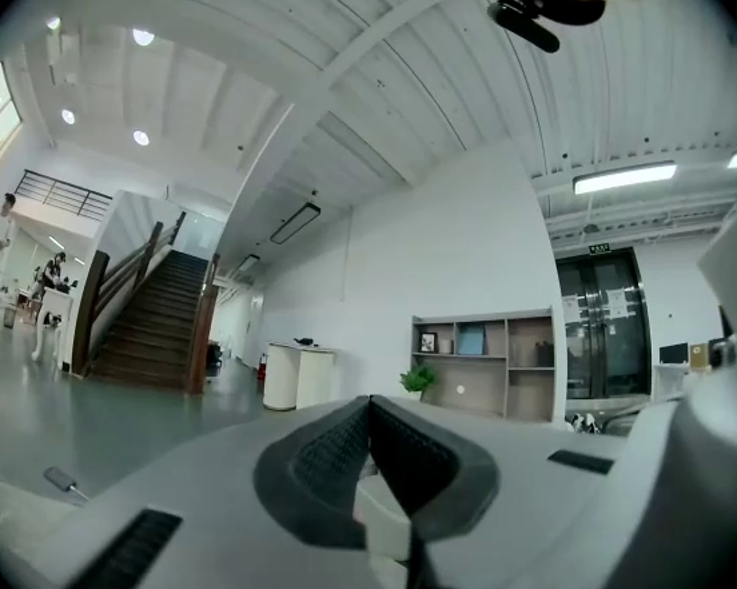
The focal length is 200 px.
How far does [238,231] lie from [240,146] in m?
1.786

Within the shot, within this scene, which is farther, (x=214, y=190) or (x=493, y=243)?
(x=214, y=190)

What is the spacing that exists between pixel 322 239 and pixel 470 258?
7.496ft

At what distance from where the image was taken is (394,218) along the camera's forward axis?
199.5 centimetres

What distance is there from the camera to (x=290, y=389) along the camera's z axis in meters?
2.047

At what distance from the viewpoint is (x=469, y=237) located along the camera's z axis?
4.552ft

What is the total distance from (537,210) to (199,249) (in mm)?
6961

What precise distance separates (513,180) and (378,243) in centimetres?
134.6

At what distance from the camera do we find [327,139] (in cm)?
163.4

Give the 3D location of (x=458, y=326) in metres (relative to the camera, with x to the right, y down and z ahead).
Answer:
(0.599, 0.212, 1.267)

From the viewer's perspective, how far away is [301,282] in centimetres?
318.2

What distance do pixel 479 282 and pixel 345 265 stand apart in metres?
1.572

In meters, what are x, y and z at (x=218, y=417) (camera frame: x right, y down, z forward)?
(-1.377, 1.133, 1.413)

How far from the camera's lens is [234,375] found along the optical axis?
3.201 m

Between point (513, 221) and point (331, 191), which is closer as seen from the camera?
point (513, 221)

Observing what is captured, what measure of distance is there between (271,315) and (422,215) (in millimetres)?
3430

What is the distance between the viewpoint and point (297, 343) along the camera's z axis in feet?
6.526

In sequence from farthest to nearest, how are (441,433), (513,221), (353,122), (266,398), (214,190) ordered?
1. (214,190)
2. (266,398)
3. (353,122)
4. (513,221)
5. (441,433)

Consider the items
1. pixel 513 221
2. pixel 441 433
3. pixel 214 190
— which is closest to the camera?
pixel 441 433

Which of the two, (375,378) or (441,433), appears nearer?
(441,433)

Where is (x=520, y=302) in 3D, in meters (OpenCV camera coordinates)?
(0.918, 0.047, 1.059)

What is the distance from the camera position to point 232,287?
502.0cm

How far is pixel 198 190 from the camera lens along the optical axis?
4.261 m
